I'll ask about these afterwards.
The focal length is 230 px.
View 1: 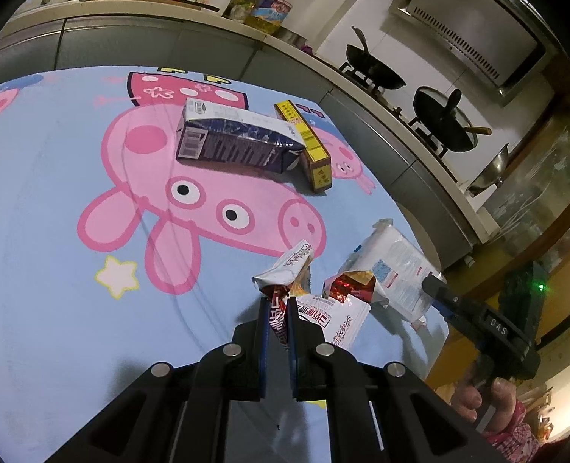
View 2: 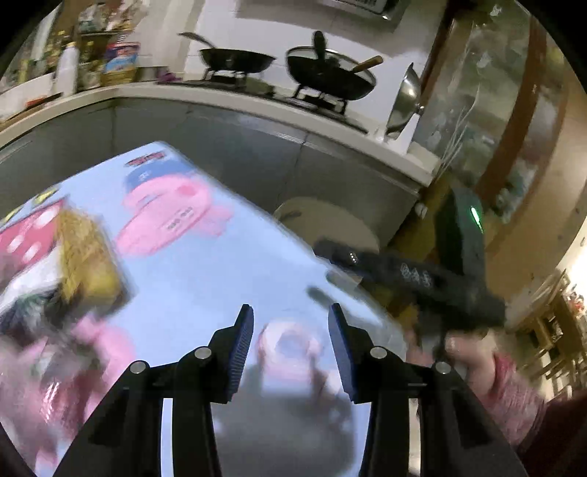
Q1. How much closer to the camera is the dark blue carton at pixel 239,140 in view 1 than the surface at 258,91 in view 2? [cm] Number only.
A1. 40.0

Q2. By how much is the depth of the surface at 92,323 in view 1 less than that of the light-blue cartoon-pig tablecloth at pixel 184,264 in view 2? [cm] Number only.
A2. 14.4

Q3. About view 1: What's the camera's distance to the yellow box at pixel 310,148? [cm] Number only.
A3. 23.3

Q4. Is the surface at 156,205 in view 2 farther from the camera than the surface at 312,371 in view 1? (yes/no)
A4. yes

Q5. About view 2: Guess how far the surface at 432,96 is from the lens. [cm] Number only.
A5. 60.9

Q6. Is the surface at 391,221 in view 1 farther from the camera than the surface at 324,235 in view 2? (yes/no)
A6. no

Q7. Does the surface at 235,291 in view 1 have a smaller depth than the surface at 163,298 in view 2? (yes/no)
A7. yes

